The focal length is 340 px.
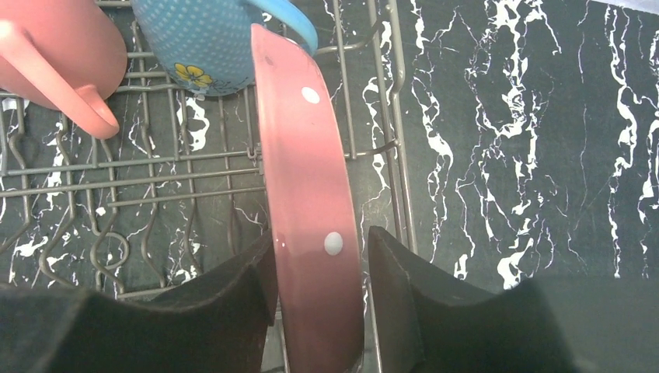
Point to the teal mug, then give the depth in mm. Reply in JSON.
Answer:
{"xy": [206, 39], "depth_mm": 197}

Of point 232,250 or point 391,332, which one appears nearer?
point 391,332

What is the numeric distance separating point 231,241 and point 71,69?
0.515 ft

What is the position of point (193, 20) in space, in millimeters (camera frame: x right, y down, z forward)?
(-76, -94, 186)

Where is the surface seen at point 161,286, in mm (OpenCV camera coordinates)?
(-132, 75, 262)

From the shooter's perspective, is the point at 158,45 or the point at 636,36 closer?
the point at 158,45

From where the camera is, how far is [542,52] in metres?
0.341

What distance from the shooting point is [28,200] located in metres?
0.246

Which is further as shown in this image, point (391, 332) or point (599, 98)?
point (599, 98)

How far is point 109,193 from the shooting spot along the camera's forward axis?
0.849 feet

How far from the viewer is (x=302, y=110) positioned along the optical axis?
109 millimetres

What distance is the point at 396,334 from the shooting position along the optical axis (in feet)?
0.302

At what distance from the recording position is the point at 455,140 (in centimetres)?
31.7

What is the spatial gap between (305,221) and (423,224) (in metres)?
0.229

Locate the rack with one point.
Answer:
(395, 116)

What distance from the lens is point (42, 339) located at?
3.0cm

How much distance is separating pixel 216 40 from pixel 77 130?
5.71 inches

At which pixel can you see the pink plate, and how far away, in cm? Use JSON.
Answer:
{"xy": [307, 170], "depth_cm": 10.3}

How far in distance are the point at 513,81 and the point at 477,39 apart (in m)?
0.055

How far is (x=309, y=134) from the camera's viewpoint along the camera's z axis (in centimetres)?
10.7
